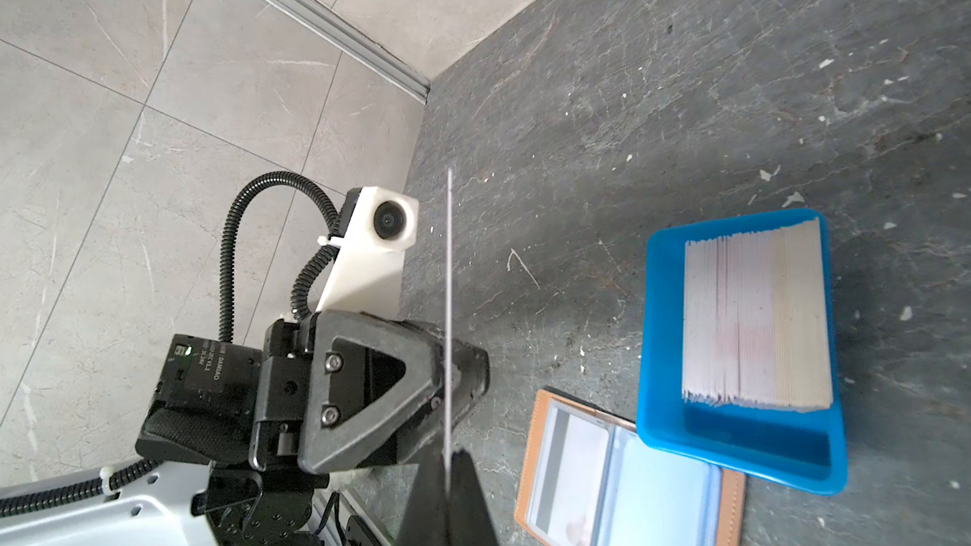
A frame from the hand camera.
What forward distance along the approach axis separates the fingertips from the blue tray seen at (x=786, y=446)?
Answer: Roughly 91mm
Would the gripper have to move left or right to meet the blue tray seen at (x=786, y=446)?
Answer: Right
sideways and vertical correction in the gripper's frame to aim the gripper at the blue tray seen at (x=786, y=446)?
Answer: Right 187mm and down 107mm
